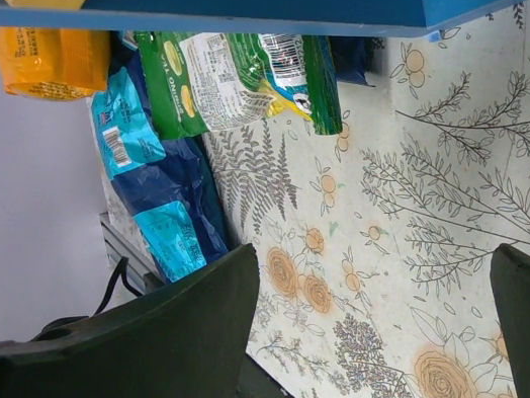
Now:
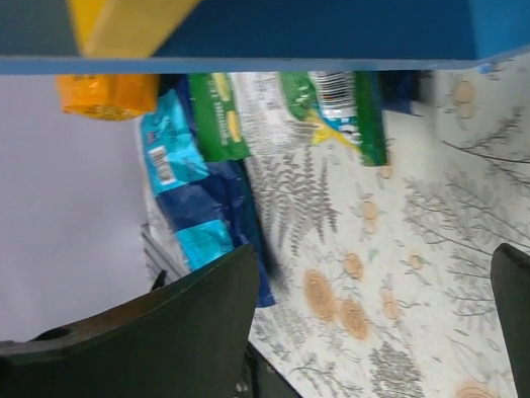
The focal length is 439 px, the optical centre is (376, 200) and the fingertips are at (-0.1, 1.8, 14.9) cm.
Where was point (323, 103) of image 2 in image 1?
[275, 72]
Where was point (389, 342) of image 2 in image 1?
[352, 314]
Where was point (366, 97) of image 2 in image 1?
[317, 65]
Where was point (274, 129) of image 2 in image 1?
[228, 101]
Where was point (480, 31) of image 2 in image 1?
out of view
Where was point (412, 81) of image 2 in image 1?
[365, 51]
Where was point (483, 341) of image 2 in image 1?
[440, 306]
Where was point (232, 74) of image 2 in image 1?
[183, 46]
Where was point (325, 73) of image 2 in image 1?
[274, 40]
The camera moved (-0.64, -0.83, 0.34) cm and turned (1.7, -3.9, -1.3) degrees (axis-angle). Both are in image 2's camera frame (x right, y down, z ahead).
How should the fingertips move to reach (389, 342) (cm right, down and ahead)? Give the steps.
In image 1: (352, 314)
Lens distortion: small, but the point shifts too little to triangulate reliably
Depth ~ 26.8 cm
Right of the camera = (x - centre x) * depth / focal length = (389 - 376) * 26.8 / 439 = 0.8 cm
Down from the camera = (y - centre y) * depth / focal length = (342 - 200) * 26.8 / 439 = 8.7 cm
From the fingertips = (right, down, depth) - fingertips = (0.8, 8.7, 26.8) - (-0.1, 1.8, 14.9) = (0.9, 6.9, 11.9) cm
Between the fingers? no
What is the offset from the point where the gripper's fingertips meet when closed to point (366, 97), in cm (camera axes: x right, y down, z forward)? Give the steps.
In image 1: (317, 65)
Lens distortion: small
Corrected for the turn = (317, 65) rotated by (-1.7, 3.9, 1.3) degrees = (350, 79)
Shift in y = 79 - 97 = -18 px
Pixels from centre = 79 - 200 = -121 px
Depth = (focal length * move down - pixels from centre * move ahead) / shift = (439 * (-0.83) - (-121) * 0.34) / (-18) = (-364.37 - (-41.14)) / (-18) = -323.23 / (-18) = 18.0 cm
Right of the camera = (x - centre x) * depth / focal length = (366 - 376) * 18.0 / 439 = -0.4 cm
Down from the camera = (y - centre y) * depth / focal length = (97 - 200) * 18.0 / 439 = -4.2 cm
From the fingertips = (right, down, depth) - fingertips = (-0.4, -4.2, 18.0) - (-0.1, 1.8, 14.9) = (-0.3, -6.0, 3.1) cm
Between the fingers? no
